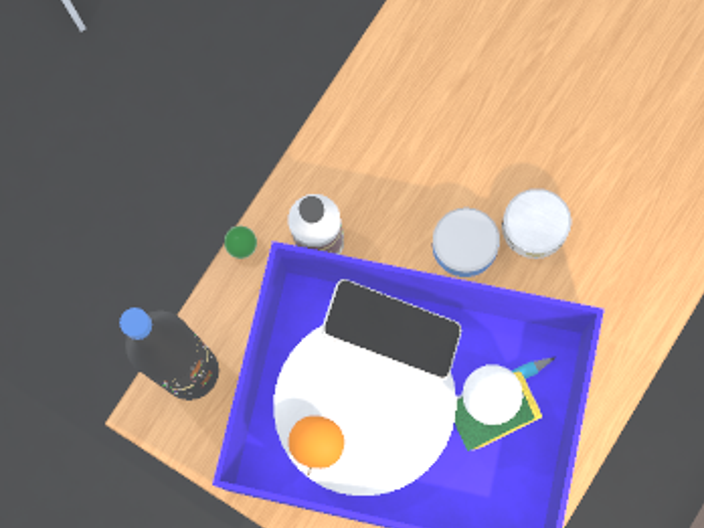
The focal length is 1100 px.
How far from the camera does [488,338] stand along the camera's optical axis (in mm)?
1401

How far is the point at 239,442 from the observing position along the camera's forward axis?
4.390 feet

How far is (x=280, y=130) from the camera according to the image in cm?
246.6

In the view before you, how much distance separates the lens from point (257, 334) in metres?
1.316

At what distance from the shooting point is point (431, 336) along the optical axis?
4.278 feet

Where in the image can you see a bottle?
[168, 353]

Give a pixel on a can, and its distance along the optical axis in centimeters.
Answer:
(466, 241), 140.3 centimeters

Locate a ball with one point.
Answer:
[492, 395]

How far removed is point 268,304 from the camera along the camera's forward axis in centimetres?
134.4

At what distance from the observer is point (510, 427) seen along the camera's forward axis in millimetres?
1295

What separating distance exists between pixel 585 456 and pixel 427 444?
20.3cm

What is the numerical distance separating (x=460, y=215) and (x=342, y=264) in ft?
0.595

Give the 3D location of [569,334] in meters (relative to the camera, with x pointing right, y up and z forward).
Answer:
(0.276, -0.090, 1.398)

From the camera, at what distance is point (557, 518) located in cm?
123.1

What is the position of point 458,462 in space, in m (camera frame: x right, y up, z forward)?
(0.133, -0.248, 1.362)
